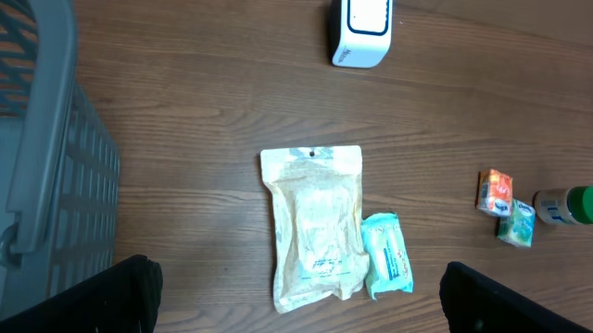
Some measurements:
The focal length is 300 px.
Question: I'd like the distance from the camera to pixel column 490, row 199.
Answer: 52.8 centimetres

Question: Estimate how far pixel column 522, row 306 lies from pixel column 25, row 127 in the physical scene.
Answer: 20.2 centimetres

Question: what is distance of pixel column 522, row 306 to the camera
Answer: 6.5 centimetres

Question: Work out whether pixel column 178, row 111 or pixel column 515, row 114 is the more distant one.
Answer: Pixel column 515, row 114

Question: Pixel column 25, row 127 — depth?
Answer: 14.3 centimetres

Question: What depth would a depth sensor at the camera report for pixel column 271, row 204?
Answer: 45.1 centimetres

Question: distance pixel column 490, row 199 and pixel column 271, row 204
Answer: 38.7 centimetres

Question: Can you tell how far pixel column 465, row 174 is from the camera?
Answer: 55.6 centimetres

